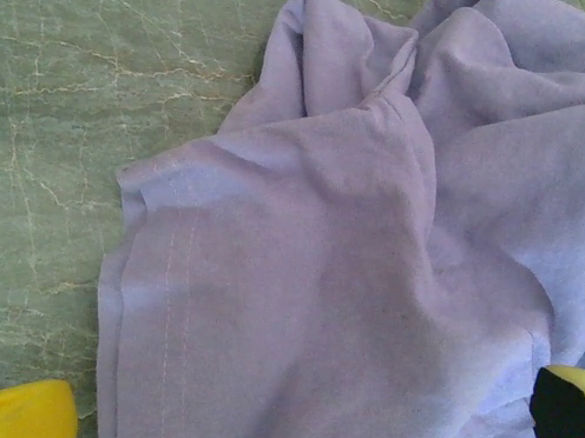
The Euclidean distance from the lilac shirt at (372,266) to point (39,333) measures 0.114 m.
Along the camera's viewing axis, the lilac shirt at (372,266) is 0.161 m out.
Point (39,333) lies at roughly 0.154 m from the camera.
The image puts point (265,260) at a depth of 0.168 m.
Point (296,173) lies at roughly 0.165 m from the camera.
